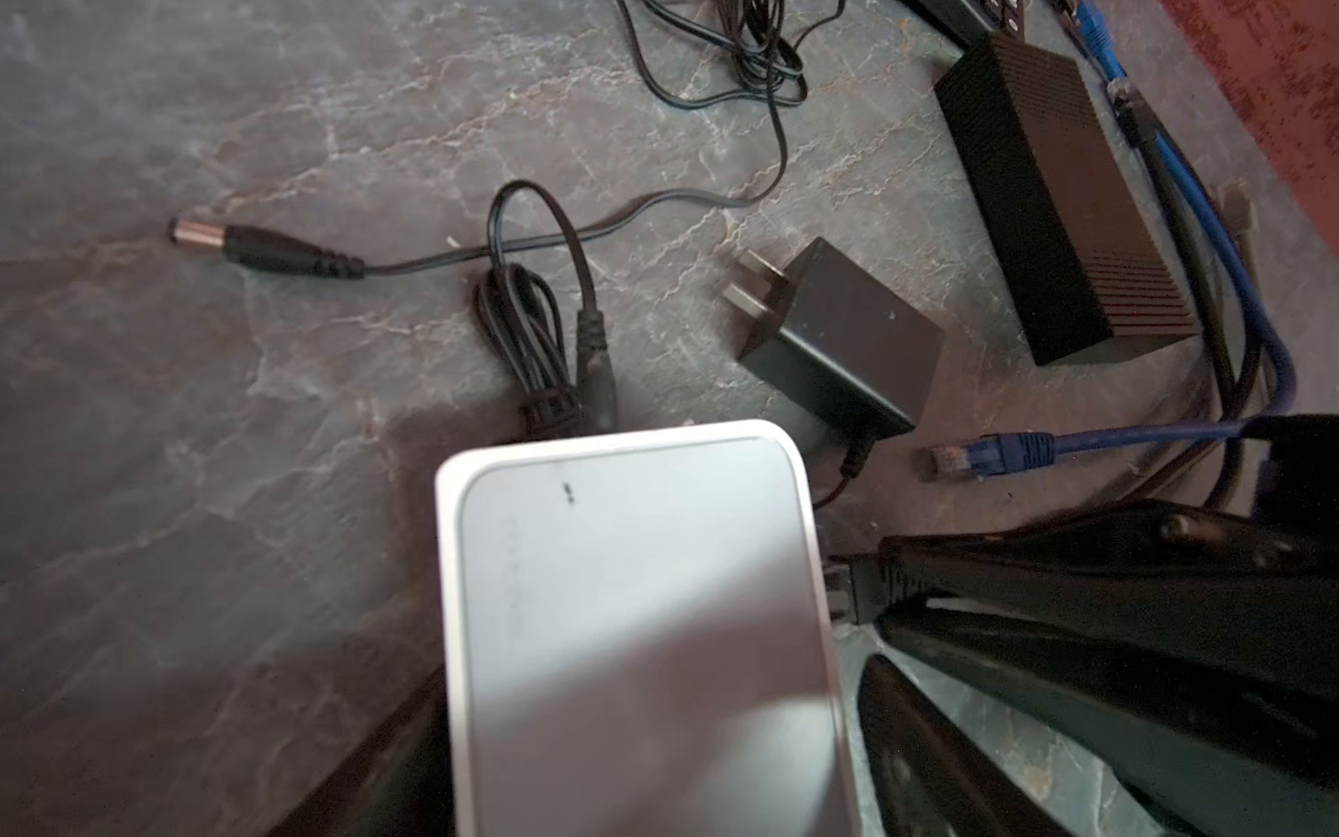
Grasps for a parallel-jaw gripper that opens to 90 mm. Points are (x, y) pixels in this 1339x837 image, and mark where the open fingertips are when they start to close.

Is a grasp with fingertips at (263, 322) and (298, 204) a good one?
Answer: Yes

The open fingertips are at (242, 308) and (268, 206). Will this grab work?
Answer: Yes

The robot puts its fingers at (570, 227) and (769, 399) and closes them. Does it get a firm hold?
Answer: No

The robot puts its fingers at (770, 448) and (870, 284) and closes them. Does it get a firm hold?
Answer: Yes

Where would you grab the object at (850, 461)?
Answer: [[743, 254], [888, 491]]

